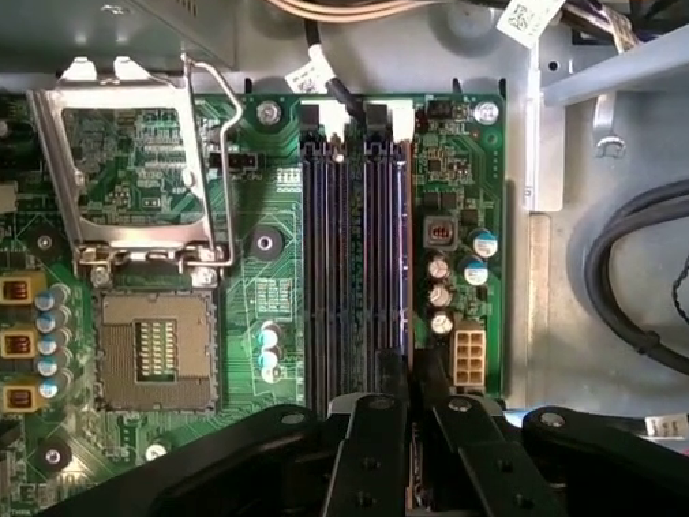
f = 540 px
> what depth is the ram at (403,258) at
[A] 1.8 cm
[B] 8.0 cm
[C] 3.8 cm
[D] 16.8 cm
D
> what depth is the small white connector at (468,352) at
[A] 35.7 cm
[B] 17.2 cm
B
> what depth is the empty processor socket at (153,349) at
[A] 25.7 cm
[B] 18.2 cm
B
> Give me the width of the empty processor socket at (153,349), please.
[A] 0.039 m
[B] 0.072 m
A
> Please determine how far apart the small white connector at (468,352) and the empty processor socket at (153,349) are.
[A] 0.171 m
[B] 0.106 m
B
